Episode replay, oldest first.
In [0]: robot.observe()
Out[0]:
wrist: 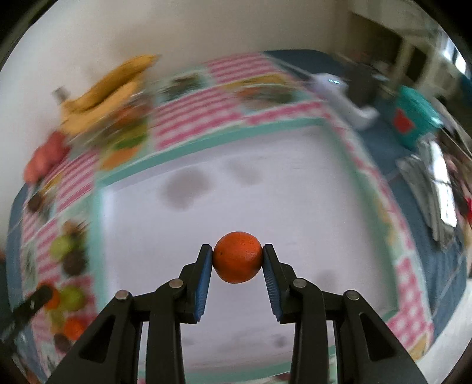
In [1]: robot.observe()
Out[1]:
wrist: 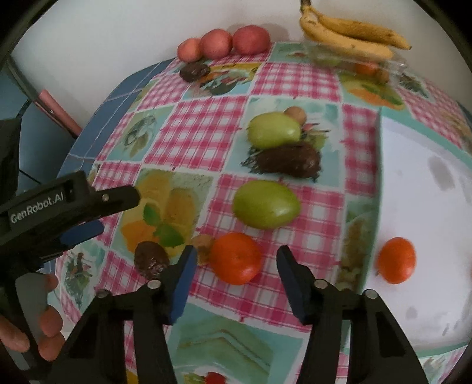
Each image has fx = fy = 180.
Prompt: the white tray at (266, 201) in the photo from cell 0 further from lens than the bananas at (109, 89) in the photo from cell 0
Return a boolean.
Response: false

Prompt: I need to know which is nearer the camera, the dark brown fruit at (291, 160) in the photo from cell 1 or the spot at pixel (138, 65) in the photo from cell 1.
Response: the dark brown fruit at (291, 160) in the photo from cell 1

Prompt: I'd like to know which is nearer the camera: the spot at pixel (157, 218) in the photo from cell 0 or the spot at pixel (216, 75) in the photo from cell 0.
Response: the spot at pixel (157, 218) in the photo from cell 0

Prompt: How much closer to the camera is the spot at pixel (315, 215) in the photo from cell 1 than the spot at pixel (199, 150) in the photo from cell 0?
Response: 48 millimeters

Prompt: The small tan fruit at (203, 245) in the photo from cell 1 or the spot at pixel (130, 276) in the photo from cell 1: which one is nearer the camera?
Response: the small tan fruit at (203, 245) in the photo from cell 1

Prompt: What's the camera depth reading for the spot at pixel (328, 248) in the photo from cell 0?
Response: about 156 millimeters

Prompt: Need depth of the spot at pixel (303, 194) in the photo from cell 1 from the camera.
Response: about 153 millimeters

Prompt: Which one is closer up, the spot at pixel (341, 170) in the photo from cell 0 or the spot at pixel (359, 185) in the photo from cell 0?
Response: the spot at pixel (359, 185) in the photo from cell 0

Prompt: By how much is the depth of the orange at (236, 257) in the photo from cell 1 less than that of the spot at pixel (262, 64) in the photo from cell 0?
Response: 170 millimeters

